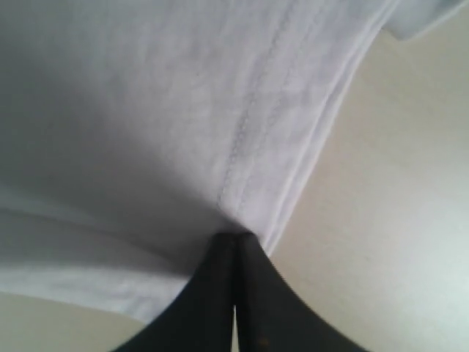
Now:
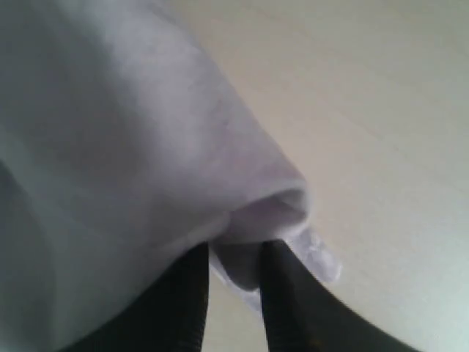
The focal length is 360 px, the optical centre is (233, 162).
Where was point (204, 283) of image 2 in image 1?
on the gripper
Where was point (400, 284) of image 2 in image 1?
[464, 80]
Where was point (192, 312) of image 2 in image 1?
on the gripper
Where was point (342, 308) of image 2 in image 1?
on the gripper
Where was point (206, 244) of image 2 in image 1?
on the gripper
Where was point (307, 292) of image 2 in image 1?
on the gripper
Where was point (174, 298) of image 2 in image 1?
on the gripper
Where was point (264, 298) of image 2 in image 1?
on the gripper
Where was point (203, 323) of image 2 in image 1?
on the gripper
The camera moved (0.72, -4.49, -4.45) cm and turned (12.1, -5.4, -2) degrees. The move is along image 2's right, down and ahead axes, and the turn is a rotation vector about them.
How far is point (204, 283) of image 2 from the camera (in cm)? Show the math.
Same point in image 1: it moves with the camera, so can't triangulate
Estimated depth ≈ 10.1 cm
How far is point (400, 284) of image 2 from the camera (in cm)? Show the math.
Same point in image 1: (464, 80)
Lens distortion: small
Without the rotation = (464, 80) rotated by (-12.1, 5.4, 2) degrees = (510, 164)
Shift in y = 164 − 284 = -120 px
Pixels from centre = 164 − 162 = 2 px
Depth = (focal length × move down − pixels from centre × move ahead) ÷ shift = (360 × (-4.49) − 2 × (-4.45)) ÷ (-120) = (-1616.4 − (-8.9)) ÷ (-120) = -1607.5 ÷ (-120) = 13.4 cm
